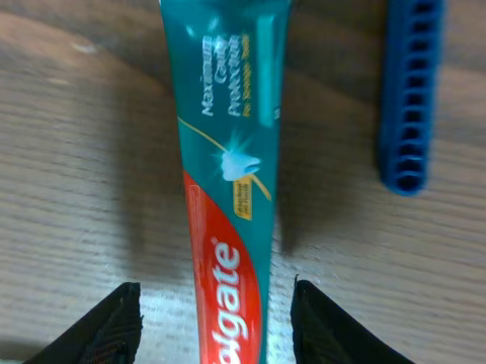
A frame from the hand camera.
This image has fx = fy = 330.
the tube at (225, 33) from gripper fingertips: 7 cm
